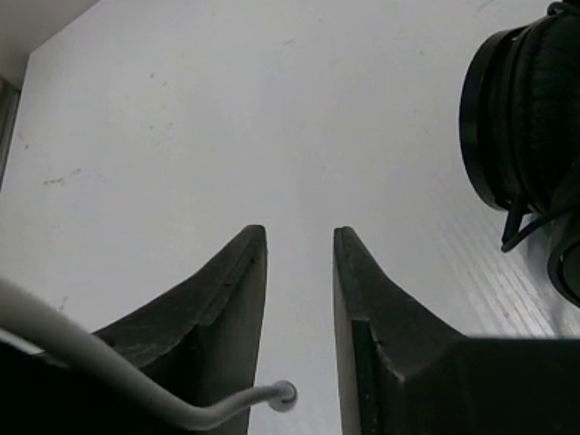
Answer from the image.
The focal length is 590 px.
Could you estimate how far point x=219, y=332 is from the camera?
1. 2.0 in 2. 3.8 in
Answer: 2
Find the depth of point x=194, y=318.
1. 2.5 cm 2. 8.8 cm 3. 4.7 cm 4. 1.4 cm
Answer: 2
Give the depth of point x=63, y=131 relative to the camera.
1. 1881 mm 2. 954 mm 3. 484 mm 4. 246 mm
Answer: 3
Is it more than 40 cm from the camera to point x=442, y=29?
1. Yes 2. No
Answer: 2
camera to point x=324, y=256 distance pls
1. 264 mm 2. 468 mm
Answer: 1
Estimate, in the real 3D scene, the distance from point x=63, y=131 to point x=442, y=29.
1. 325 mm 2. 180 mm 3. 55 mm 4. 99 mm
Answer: 1
